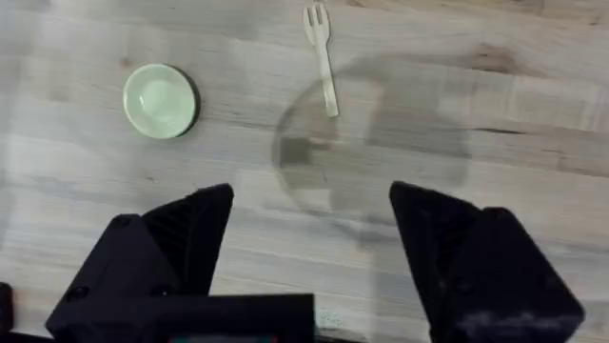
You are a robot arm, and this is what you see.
Q1. Looking at the pale yellow plate, how wide is it?
A1. I'd put it at 80 mm.

Q2. Depth of the pale yellow plate from the viewer?
A2. I'd estimate 381 mm.

